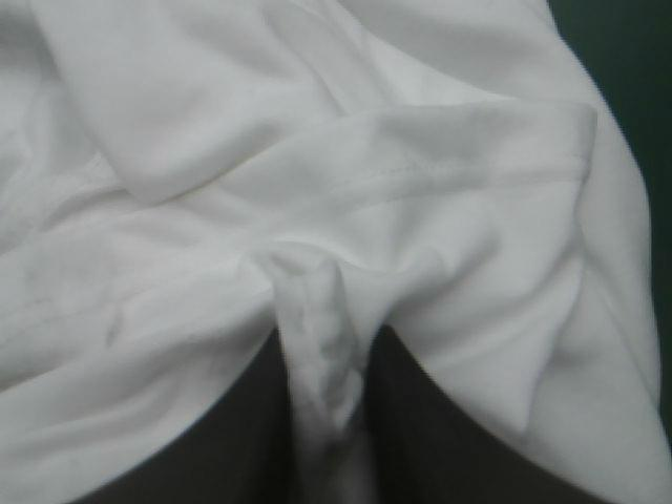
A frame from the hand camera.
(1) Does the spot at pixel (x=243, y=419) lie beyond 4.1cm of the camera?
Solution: yes
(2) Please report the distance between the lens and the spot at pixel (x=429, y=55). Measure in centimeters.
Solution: 15.2cm from the camera.
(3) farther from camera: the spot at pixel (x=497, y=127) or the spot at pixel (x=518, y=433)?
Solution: That's the spot at pixel (x=497, y=127).
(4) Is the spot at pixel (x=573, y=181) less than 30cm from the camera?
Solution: yes
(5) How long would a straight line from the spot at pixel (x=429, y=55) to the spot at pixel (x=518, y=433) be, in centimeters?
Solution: Best guess: 10.3cm.
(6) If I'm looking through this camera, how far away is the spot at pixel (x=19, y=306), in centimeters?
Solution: It's roughly 12.8cm from the lens.
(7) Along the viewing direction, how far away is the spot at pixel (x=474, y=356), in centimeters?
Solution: Roughly 12.2cm.
